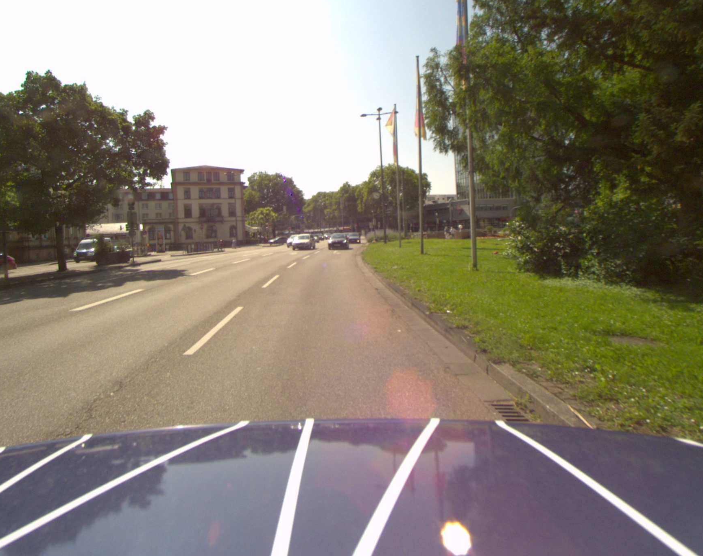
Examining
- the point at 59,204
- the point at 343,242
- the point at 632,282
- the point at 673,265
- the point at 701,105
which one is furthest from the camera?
the point at 343,242

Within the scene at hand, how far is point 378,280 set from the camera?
40.2 ft

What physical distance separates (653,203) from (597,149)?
1.46 m

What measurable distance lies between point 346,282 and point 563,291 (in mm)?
6152

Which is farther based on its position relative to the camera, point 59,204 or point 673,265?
point 59,204

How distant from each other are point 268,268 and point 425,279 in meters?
8.90

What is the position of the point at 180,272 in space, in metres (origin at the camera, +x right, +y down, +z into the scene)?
(-8.12, -0.24, 16.67)

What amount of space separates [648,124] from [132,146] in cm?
2302

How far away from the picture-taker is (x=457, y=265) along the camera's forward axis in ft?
49.9

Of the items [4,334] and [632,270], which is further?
[632,270]

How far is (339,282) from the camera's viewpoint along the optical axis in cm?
1249

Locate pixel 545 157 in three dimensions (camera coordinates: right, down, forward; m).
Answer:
(4.02, -2.57, 8.09)

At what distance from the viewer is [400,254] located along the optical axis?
21261mm

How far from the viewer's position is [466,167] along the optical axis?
1412cm

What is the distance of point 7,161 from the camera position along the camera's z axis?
49.6ft

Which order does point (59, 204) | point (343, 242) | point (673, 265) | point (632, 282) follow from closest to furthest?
point (632, 282) → point (673, 265) → point (59, 204) → point (343, 242)

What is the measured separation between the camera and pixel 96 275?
1763 centimetres

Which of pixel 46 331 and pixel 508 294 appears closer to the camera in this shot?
pixel 46 331

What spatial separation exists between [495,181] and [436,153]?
285 centimetres

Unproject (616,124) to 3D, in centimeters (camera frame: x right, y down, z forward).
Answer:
(563, -333, 835)

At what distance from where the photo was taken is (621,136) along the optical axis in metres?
7.96

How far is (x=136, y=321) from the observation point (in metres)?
7.03

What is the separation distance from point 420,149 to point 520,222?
8.64m
